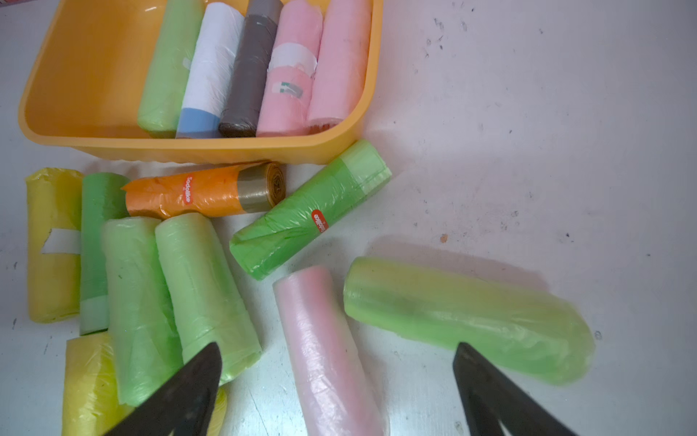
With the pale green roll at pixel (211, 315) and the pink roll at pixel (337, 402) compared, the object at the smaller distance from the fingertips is the pink roll.
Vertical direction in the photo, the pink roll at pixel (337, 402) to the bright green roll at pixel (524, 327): up.
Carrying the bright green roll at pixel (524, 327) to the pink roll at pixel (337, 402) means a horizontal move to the left in the frame.
